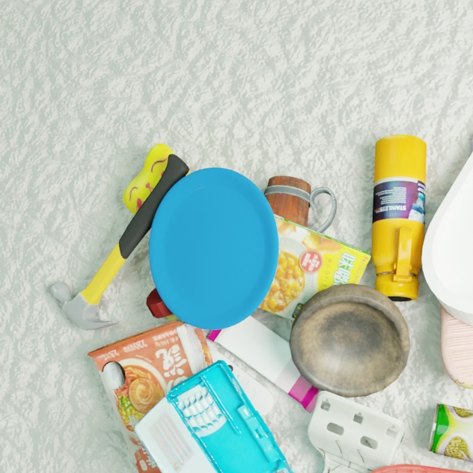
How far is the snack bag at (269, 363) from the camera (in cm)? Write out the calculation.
Edges: (212, 330), (315, 404)
True span parallel to the image plane ≈ 18.8 cm
Span in pixels = sqrt((315 - 212)^2 + (404 - 330)^2) = 127 px
Focal length ≈ 690 px
Depth = focal length * true span / span in pixels = 690 * 18.8 / 127 = 102.1 cm
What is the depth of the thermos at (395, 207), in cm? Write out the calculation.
Edges: (402, 134), (396, 301)
True span parallel to the image plane ≈ 23.8 cm
Span in pixels = sqrt((402 - 396)^2 + (301 - 134)^2) = 167 px
Depth = focal length * true span / span in pixels = 690 * 23.8 / 167 = 98.3 cm
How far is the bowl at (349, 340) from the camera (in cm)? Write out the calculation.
Edges: (289, 340), (409, 340)
True span parallel to the image plane ≈ 16.5 cm
Span in pixels = 409 - 289 = 120 px
Depth = focal length * true span / span in pixels = 690 * 16.5 / 120 = 94.9 cm
